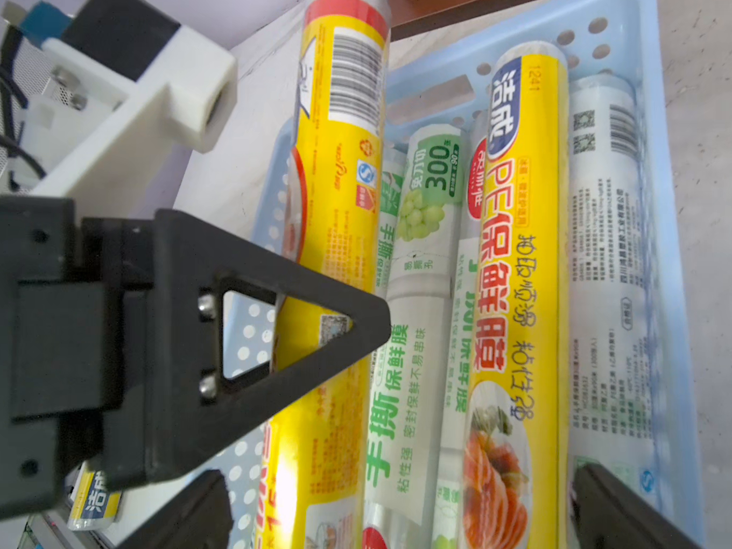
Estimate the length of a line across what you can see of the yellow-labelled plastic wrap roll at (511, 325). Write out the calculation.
Real size ≈ 3.5 cm
Opposite edges: (475, 323), (564, 330)
Apparent size = sqrt((564 - 475)^2 + (330 - 323)^2) = 89 px
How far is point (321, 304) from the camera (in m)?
0.130
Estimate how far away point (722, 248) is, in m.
0.181
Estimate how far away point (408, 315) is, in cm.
21.7
